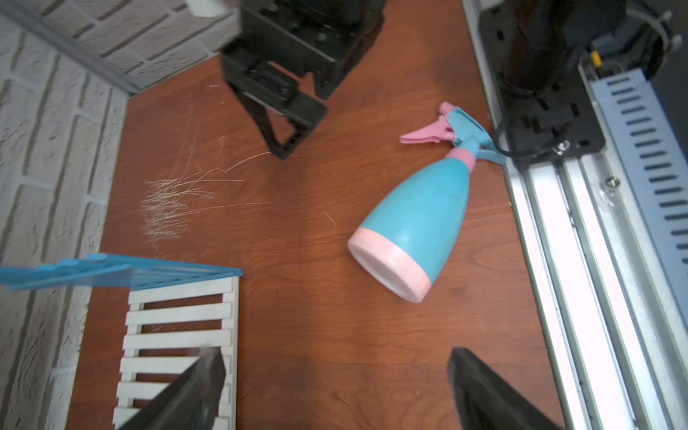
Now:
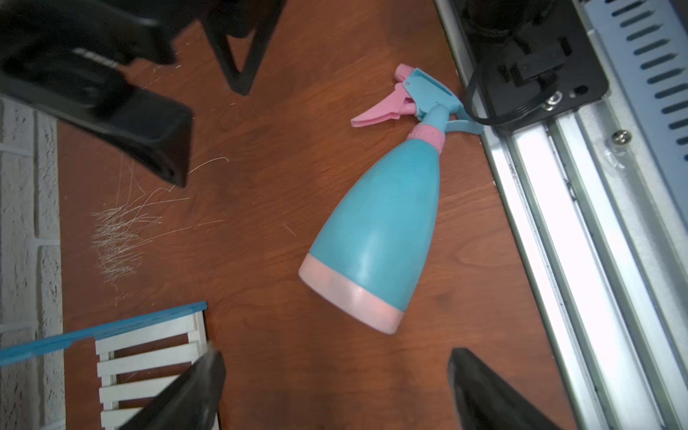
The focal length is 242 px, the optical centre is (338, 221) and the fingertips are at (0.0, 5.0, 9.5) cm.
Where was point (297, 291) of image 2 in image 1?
[330, 270]
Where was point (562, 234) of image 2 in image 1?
[561, 252]
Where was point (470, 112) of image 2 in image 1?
[497, 145]
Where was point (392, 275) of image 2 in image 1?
[428, 250]
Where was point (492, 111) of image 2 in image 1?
[514, 147]
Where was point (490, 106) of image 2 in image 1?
[512, 143]
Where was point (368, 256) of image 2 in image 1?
[412, 233]
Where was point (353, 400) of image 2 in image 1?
[367, 370]
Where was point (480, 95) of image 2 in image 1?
[505, 135]
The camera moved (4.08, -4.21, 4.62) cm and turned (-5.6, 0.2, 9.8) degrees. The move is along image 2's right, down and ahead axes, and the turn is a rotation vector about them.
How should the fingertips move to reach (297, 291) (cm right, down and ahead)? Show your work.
Match in image 1: (330, 270)
Lens distortion: small
Without the rotation = (330, 270) rotated by (5.6, -0.2, -9.8) degrees = (336, 247)
Shift in y = 247 - 291 = -44 px
Pixels from centre = 247 - 221 = 26 px
Depth = (focal length * move down - pixels from centre * move ahead) / shift = (242 * (-4.21) - 26 * 4.62) / (-44) = (-1018.82 - 120.12) / (-44) = -1138.94 / (-44) = 25.9 cm
Right of the camera ≈ -4.4 cm
Down from the camera ≈ 7.0 cm
From the fingertips = (right, down, depth) - fingertips = (-4.4, 7.0, 25.9) - (0.0, 5.0, 9.5) = (-4.4, 2.0, 16.4) cm
Would the fingertips close on that exact spot? no
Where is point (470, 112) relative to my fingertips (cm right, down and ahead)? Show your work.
Match in image 1: (497, 145)
Lens distortion: small
Without the rotation = (497, 145) rotated by (5.6, -0.2, -9.8) degrees = (485, 91)
Shift in y = 91 - 112 = -21 px
Pixels from centre = 91 - 221 = -130 px
Depth = (focal length * move down - pixels from centre * move ahead) / shift = (242 * (-4.21) - (-130) * 4.62) / (-21) = (-1018.82 - (-600.6)) / (-21) = -418.22 / (-21) = 19.9 cm
Right of the camera ≈ 10.9 cm
Down from the camera ≈ -8.5 cm
From the fingertips = (right, down, depth) - fingertips = (10.9, -8.5, 19.9) - (0.0, 5.0, 9.5) = (10.9, -13.5, 10.4) cm
Would the fingertips close on that exact spot? no
